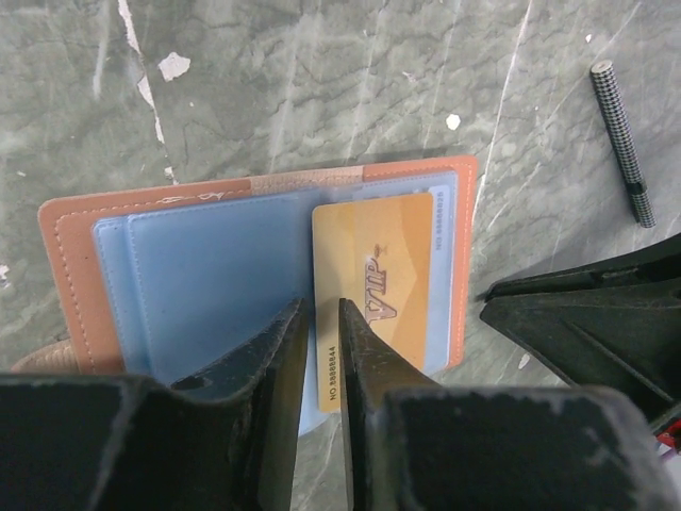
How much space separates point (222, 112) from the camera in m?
0.129

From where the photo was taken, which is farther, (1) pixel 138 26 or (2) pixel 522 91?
(2) pixel 522 91

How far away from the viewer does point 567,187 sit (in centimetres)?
23.1

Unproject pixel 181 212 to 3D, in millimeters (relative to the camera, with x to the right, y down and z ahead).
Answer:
(-48, -14, 126)

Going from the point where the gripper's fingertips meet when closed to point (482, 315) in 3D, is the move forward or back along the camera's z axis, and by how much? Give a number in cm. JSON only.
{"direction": "forward", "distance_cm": 5.7}

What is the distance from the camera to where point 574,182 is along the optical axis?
0.765 ft

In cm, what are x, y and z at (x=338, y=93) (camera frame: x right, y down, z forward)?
(0.0, -5.8, 14.6)

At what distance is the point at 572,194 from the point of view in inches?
9.26

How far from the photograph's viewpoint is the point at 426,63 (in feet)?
0.531

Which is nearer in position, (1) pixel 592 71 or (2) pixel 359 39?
(2) pixel 359 39

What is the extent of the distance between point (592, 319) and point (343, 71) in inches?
5.66

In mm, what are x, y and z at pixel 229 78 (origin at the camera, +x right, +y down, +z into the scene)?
(-34, -55, 127)

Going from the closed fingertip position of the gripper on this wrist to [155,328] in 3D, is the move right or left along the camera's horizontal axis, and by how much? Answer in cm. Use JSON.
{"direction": "left", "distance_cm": 5.8}

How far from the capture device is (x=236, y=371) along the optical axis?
0.273 ft

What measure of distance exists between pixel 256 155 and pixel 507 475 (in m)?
0.125

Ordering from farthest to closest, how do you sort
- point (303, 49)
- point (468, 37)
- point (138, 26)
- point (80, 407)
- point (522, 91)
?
point (522, 91) → point (468, 37) → point (303, 49) → point (138, 26) → point (80, 407)

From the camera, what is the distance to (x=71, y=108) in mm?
109

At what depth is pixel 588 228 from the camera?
0.253 meters

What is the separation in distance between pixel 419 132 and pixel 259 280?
8.8 centimetres

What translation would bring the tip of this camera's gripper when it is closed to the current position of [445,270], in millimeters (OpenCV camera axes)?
(44, -13, 31)

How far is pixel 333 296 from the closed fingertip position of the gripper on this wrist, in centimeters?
0.8

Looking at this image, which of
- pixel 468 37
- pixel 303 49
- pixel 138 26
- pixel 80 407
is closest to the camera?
pixel 80 407

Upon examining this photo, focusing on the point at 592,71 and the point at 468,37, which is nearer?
the point at 468,37

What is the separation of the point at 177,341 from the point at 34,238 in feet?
0.160

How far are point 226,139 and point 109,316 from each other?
6.4 centimetres

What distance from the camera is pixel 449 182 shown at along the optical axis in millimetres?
173

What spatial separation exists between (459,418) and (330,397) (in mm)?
142
